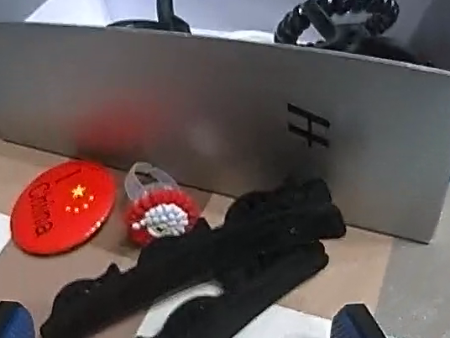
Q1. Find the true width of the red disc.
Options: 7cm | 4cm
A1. 4cm

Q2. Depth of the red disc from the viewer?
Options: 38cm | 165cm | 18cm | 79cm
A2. 18cm

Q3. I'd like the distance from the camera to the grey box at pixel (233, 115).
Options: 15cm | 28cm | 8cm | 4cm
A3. 15cm

